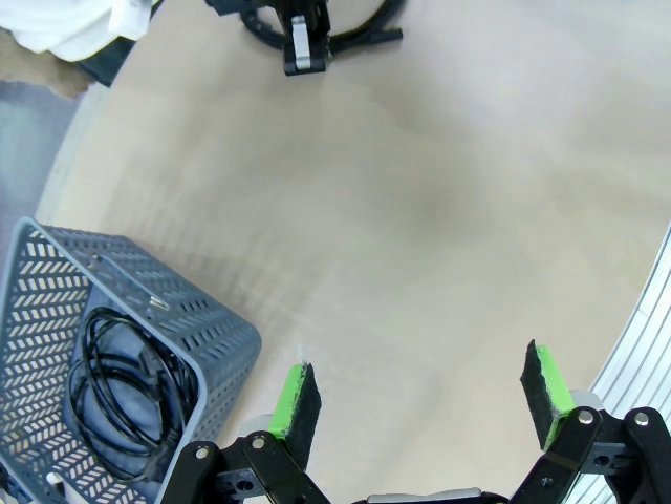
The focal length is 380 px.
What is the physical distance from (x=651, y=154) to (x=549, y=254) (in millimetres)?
159

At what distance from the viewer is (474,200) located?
303mm

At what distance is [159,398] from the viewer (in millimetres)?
329

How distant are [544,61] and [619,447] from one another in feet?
1.098

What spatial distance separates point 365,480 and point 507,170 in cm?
31.3

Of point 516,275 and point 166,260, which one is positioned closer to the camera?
point 516,275

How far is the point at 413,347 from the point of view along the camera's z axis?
31.5cm

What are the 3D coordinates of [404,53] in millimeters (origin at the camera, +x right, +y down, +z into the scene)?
(60, -185, 307)

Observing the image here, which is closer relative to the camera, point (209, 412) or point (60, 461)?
point (209, 412)

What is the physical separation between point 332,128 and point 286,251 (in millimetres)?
115

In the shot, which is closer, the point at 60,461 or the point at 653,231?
the point at 653,231

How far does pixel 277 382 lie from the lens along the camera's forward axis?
0.335 meters

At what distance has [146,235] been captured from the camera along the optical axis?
353 millimetres

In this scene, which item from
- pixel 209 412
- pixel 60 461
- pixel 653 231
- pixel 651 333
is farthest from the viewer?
pixel 651 333

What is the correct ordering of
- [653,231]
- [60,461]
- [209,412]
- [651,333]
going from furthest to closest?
[651,333]
[60,461]
[653,231]
[209,412]

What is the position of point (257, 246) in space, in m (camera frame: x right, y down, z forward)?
(-0.071, -0.011, 0.334)

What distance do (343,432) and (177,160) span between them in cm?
30.4

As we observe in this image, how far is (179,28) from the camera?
13.48 inches

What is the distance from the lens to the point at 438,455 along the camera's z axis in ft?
1.028

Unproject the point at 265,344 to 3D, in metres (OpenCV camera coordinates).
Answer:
(-0.065, 0.079, 0.336)

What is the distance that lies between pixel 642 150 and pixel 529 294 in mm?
187

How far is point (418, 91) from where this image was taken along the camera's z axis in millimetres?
306

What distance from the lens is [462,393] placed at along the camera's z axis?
309 millimetres
